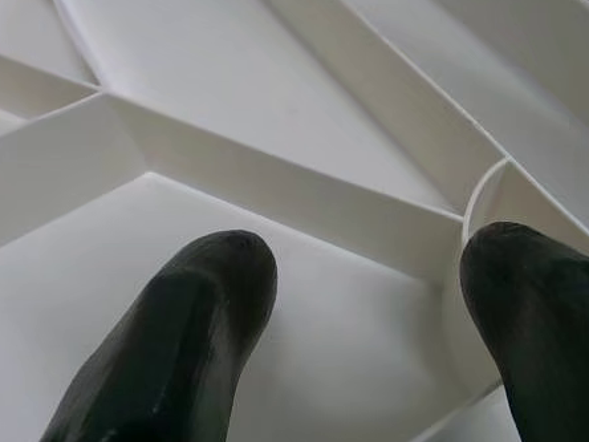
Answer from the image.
Q: how far is the spot at (259, 85) from the spot at (48, 284) in real life
A: 9 cm
B: 18 cm
A: A: 9 cm
Q: Is the spot at (259, 85) located more distant from the camera compared to the spot at (48, 284)?
A: Yes
B: No
A: A: Yes
Q: I'm checking: the spot at (153, 288) further than 10 cm from the camera?
A: No
B: Yes
A: A: No
Q: Estimate the camera's range to the spot at (246, 8).
A: 58 cm
B: 20 cm
C: 34 cm
D: 100 cm
A: B: 20 cm
Q: What's the camera's distance to the spot at (120, 327)?
A: 34 cm
B: 7 cm
C: 12 cm
D: 20 cm
A: B: 7 cm
Q: Pick the farther one: the spot at (98, 187) or the spot at (56, 0).
A: the spot at (56, 0)
B: the spot at (98, 187)
A: A: the spot at (56, 0)
